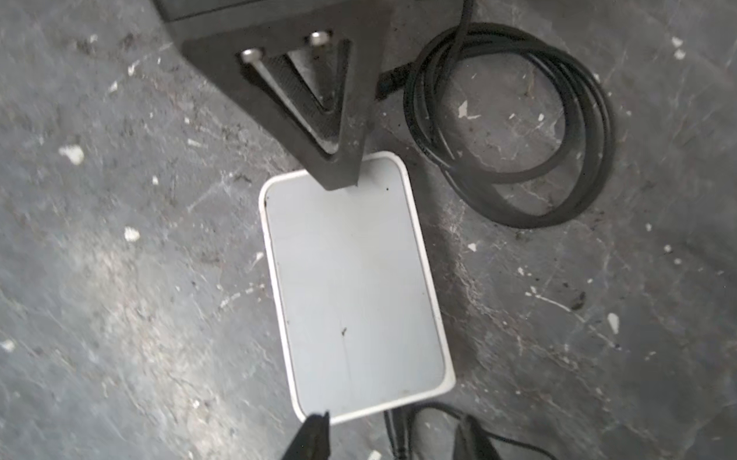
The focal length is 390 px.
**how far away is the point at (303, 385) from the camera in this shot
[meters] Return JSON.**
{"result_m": 0.171}

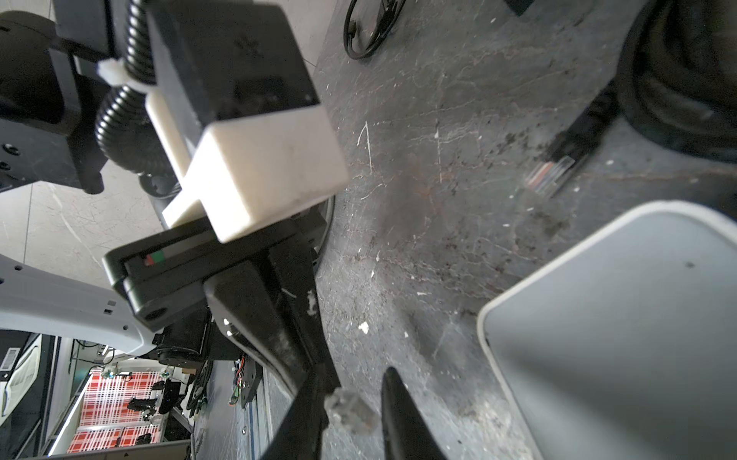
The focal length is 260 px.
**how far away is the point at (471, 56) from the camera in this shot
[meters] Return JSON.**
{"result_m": 0.168}

